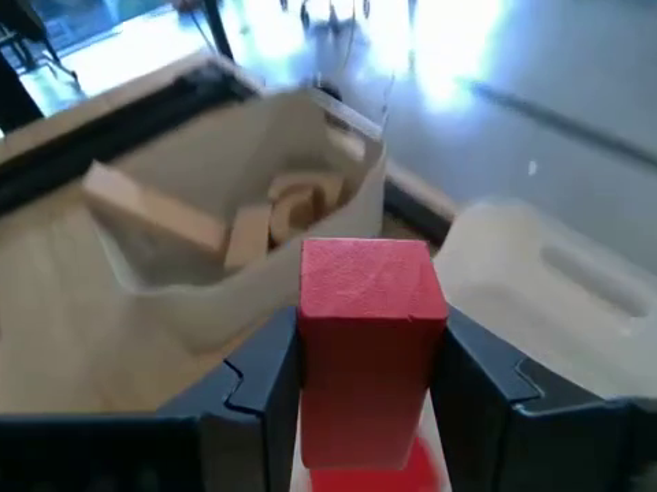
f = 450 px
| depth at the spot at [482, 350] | 8 centimeters |
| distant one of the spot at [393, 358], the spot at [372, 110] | the spot at [372, 110] |
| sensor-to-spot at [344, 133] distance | 37 centimeters |
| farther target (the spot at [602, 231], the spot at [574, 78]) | the spot at [574, 78] |
